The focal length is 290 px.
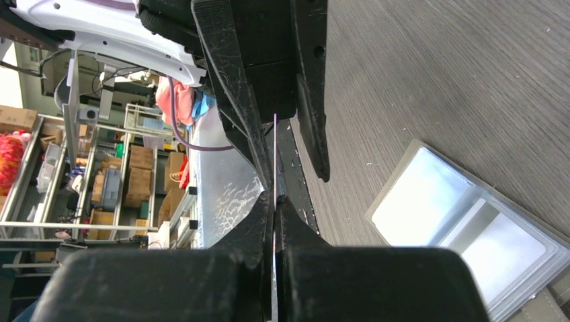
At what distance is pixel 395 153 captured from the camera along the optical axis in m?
0.31

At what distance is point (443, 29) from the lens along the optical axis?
285 mm

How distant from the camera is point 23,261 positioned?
312.6 cm

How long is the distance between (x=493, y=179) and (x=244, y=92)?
0.676 feet

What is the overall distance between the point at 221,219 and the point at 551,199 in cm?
61.7

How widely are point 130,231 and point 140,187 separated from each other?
0.59 metres

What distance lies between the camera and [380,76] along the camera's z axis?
348 millimetres

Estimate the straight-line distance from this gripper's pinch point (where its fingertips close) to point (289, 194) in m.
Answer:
0.33

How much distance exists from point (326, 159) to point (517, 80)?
175mm

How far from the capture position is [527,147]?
0.699 feet

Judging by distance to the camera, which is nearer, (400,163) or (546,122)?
(546,122)

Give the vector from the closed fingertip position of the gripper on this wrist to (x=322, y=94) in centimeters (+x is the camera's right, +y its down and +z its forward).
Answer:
(2.9, -6.2, 3.3)

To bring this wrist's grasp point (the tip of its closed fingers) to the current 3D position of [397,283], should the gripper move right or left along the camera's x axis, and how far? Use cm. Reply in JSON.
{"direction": "right", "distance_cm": 1.6}

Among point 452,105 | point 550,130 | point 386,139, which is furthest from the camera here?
point 386,139

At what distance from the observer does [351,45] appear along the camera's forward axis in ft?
1.32

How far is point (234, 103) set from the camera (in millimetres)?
175

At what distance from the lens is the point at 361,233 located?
13.20 inches

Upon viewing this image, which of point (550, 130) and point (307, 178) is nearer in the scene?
point (550, 130)

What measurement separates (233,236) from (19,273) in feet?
14.10

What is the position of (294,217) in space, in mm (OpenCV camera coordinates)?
(5, 19, 107)

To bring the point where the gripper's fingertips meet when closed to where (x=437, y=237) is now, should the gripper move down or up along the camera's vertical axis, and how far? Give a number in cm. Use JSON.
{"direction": "down", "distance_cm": 4.5}

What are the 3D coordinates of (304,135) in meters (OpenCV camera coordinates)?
(0.016, -0.020, 0.199)

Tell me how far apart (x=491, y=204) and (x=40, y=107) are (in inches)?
192.20

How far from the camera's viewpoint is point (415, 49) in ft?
1.01

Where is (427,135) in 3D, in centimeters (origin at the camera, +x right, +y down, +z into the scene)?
(14.3, -2.9, 28.3)

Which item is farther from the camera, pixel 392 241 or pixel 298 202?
pixel 298 202

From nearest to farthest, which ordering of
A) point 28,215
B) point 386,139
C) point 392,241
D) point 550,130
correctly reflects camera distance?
point 550,130 < point 392,241 < point 386,139 < point 28,215
